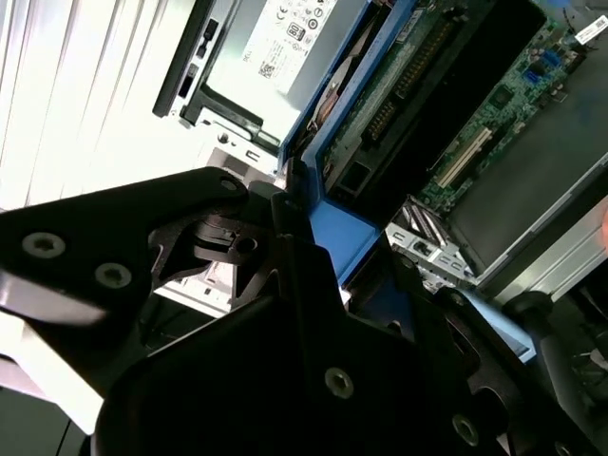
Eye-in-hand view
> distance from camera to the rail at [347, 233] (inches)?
5.2 inches.
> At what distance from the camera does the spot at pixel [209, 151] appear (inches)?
18.8 inches.
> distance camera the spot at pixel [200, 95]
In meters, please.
0.283 meters.
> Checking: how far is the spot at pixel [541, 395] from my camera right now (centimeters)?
9.7 centimeters.
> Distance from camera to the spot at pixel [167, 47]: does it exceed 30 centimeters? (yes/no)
Yes.
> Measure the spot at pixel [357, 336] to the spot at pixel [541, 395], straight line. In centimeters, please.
5.7 centimeters.
